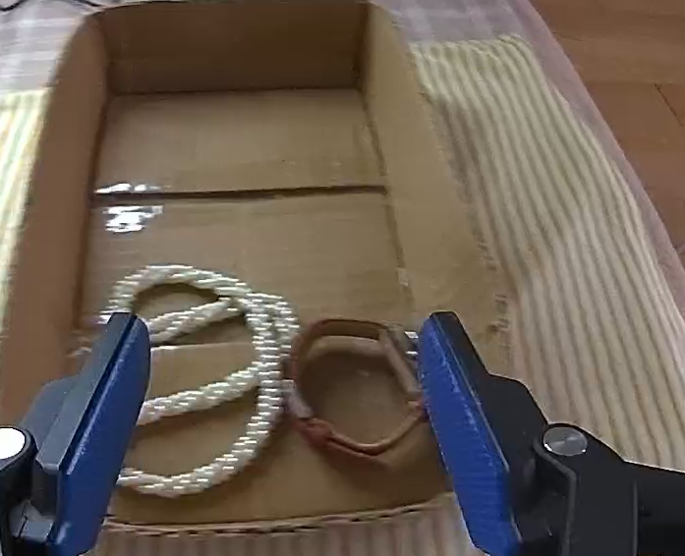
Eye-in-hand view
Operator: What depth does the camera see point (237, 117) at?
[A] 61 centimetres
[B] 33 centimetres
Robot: [B]
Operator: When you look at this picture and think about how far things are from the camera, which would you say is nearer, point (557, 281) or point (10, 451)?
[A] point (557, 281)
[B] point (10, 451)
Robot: [B]
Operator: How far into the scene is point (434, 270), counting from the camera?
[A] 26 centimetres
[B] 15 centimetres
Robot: [A]
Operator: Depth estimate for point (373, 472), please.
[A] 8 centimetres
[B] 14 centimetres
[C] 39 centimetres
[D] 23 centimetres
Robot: [D]
